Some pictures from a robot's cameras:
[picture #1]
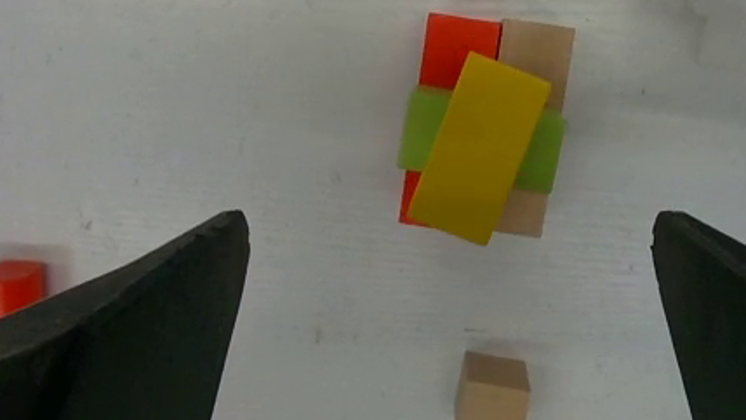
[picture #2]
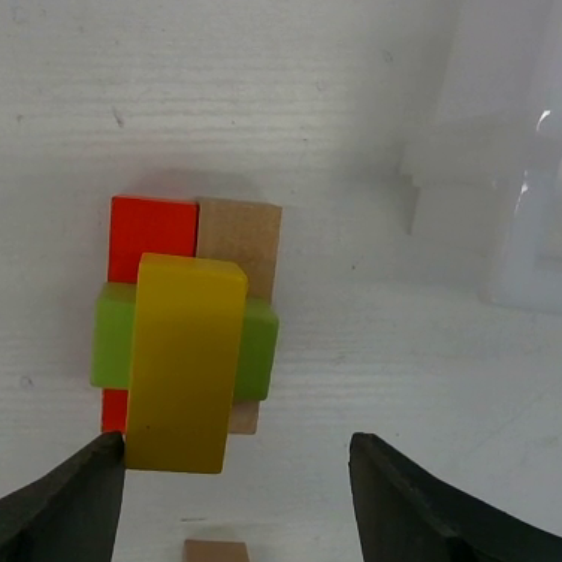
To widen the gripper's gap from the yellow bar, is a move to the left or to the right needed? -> right
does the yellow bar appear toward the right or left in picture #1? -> right
